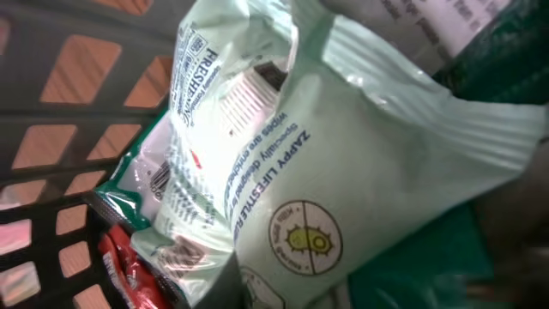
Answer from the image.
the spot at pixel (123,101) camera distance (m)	0.103
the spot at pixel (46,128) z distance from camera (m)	0.090
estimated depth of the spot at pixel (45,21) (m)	0.066
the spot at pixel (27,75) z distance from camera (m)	0.074
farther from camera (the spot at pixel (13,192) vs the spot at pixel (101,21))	spot at pixel (13,192)
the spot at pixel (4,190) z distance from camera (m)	0.102
